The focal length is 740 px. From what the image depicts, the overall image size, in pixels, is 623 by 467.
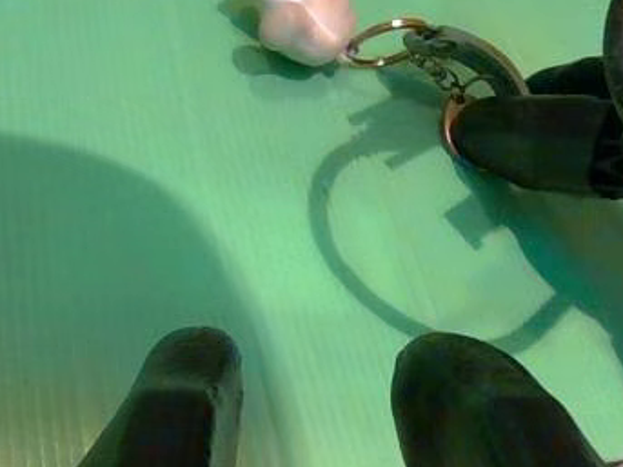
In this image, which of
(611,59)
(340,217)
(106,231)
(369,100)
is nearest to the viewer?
(611,59)

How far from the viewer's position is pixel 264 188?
203mm

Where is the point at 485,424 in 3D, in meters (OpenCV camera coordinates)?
(0.018, 0.019, 0.075)

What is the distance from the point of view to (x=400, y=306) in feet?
0.65

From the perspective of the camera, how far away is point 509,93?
23.3 cm

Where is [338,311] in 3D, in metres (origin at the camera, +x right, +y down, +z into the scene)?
(0.007, 0.020, 0.189)

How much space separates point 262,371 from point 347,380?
0.02 metres

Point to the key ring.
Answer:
(424, 48)

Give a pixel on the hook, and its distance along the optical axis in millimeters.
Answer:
(295, 2), 208 millimeters

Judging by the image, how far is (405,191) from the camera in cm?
22.3

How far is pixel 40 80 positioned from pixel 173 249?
0.06 meters

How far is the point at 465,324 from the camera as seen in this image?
0.20 meters

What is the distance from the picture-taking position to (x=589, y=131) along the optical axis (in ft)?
0.67

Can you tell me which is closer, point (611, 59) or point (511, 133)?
point (611, 59)

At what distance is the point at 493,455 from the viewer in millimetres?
71

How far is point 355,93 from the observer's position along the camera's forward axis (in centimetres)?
23.8

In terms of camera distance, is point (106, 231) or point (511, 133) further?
point (511, 133)

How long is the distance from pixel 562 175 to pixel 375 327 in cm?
7.1

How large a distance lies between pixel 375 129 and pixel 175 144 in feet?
0.21
